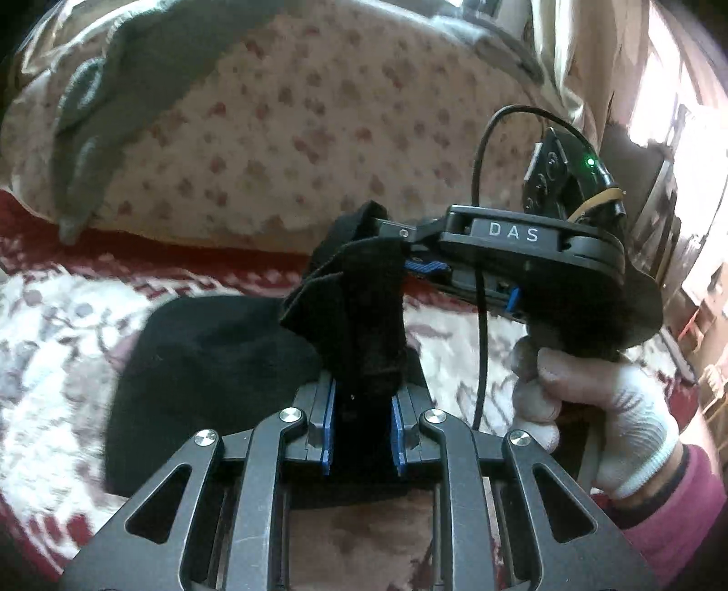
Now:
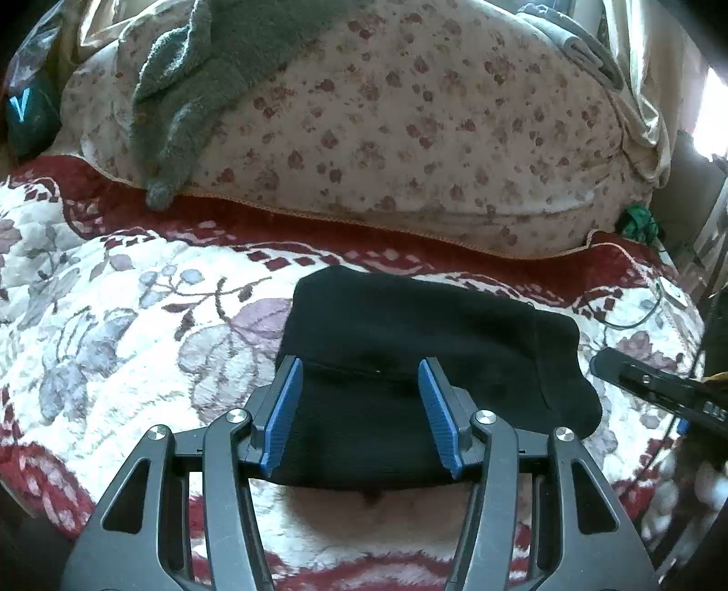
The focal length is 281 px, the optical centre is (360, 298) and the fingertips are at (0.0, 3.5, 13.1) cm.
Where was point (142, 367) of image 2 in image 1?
[39, 395]
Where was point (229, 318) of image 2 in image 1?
[106, 349]
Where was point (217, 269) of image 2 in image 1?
[106, 302]
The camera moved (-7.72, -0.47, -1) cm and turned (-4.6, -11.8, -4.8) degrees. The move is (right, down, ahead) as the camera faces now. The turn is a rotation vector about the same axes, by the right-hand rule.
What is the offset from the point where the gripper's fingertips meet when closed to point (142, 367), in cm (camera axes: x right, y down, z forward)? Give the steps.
Match in image 1: (39, 395)
Lens distortion: too large to triangulate
Depth by eye ≈ 17.1 cm
Right of the camera ≈ -17.7 cm
Down from the camera ≈ 5.6 cm
From the fingertips = (right, down, depth) - fingertips = (-17.7, 5.6, 17.1) - (0.0, 3.5, 13.1) = (-17.7, 2.1, 4.0) cm
Would the fingertips close on that exact spot? no
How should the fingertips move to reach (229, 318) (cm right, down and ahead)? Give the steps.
Match in image 1: (106, 349)
Lens distortion: too large to triangulate
Depth by eye ≈ 23.1 cm
Right of the camera ≈ -11.7 cm
Down from the camera ≈ 1.9 cm
From the fingertips = (right, down, depth) - fingertips = (-11.7, 1.9, 23.1) - (0.0, 3.5, 13.1) = (-11.7, -1.6, 10.0) cm
Would the fingertips close on that exact spot? no
